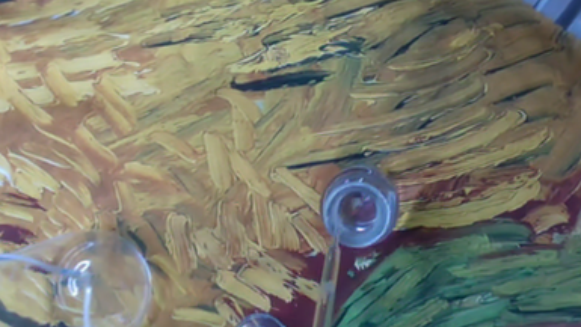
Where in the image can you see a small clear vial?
[359,205]

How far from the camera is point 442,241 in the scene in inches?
16.87

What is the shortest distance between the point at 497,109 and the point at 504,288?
0.372 feet

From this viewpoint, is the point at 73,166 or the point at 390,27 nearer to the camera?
the point at 390,27

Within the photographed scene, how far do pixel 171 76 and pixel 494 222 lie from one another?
0.743 feet

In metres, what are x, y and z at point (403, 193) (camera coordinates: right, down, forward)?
(0.072, 0.019, 0.430)

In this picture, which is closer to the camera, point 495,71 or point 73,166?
point 495,71

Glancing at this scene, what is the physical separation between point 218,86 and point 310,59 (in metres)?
0.06

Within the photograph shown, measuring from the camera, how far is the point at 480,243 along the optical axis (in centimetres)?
42.5

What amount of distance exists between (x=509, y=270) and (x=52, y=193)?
0.987 feet

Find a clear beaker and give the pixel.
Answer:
[30,312]

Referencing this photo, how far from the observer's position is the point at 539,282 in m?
0.42

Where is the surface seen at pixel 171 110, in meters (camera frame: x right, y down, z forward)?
(-0.077, -0.034, 0.446)

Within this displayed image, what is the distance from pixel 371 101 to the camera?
1.406 feet

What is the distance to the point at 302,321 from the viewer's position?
0.44 m

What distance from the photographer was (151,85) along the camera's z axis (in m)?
0.45

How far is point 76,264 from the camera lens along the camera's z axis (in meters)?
0.46

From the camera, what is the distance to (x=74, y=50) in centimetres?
45.1

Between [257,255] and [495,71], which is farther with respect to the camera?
[257,255]
